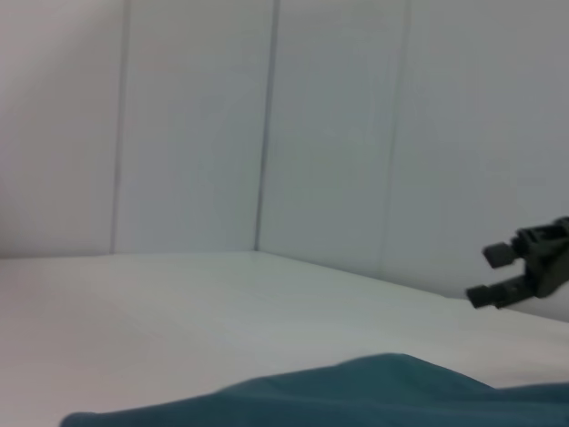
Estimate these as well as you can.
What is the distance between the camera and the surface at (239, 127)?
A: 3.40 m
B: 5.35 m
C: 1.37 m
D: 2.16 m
C: 1.37 m
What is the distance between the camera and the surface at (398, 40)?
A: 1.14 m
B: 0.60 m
A: 1.14 m
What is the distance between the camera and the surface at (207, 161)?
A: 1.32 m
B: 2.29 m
A: 1.32 m
